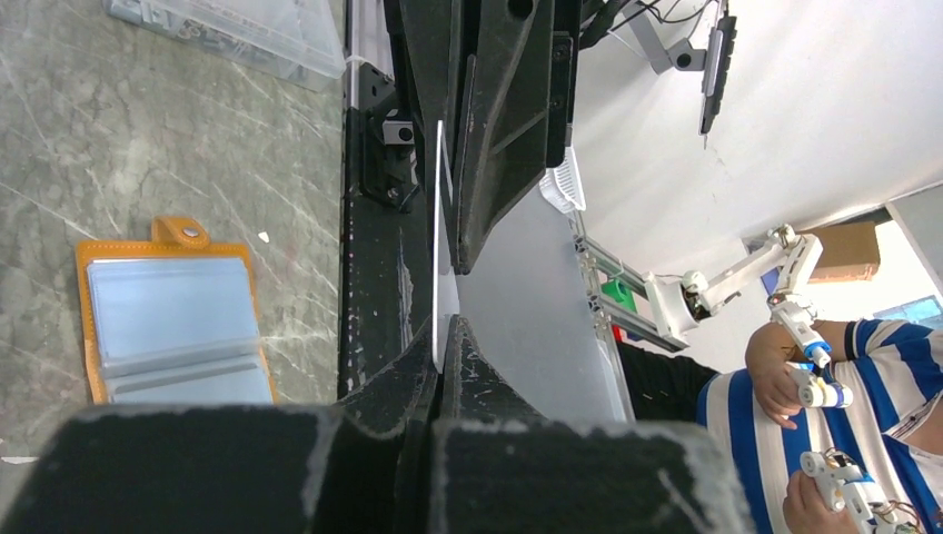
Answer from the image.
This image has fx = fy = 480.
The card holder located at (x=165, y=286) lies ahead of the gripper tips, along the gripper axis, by 10.2 cm.
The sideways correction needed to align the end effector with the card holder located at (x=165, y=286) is 19.1 cm left.
